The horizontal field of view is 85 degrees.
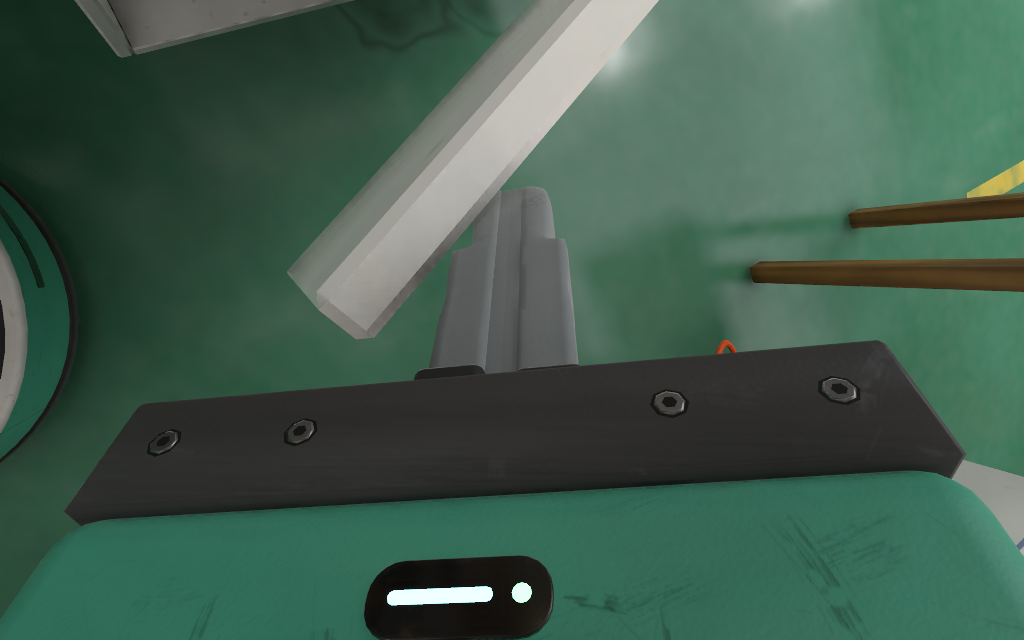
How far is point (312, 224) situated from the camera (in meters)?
1.055

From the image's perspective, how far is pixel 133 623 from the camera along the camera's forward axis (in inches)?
2.32

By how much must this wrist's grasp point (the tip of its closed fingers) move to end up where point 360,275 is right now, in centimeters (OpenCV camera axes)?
(-3.6, 1.9, -3.4)

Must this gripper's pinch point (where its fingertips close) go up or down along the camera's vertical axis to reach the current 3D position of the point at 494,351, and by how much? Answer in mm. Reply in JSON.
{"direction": "down", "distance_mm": 35}

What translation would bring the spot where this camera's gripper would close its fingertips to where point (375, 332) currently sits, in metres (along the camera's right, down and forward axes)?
(-0.034, 0.032, -0.029)

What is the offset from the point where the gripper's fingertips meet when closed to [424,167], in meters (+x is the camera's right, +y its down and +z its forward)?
(-0.023, -0.009, -0.022)

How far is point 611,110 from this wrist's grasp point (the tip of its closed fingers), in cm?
122.3

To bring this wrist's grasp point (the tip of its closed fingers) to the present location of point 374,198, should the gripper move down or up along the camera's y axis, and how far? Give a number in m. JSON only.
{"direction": "up", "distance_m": 0.023}

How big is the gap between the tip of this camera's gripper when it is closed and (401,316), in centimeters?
99.8

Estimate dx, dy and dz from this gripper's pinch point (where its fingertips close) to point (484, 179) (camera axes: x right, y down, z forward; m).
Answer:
(-0.008, -0.006, -0.024)

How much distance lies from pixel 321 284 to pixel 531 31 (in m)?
0.133

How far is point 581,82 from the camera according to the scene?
0.147 metres

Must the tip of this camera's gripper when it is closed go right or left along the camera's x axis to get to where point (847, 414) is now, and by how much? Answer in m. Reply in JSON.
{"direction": "right", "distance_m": 0.039}

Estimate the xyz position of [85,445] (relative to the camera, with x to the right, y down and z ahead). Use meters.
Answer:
(-0.726, 0.214, 0.948)

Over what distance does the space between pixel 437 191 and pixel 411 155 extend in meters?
0.136

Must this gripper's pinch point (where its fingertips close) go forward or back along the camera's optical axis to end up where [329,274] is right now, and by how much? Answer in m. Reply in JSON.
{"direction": "back", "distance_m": 0.028}

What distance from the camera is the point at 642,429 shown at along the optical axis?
6.9 cm

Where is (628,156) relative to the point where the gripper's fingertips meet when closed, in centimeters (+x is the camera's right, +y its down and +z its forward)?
(27.1, -35.4, 114.2)

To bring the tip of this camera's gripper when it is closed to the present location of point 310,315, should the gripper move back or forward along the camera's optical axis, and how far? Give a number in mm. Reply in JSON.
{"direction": "forward", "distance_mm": 905}

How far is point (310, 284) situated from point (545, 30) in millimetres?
97
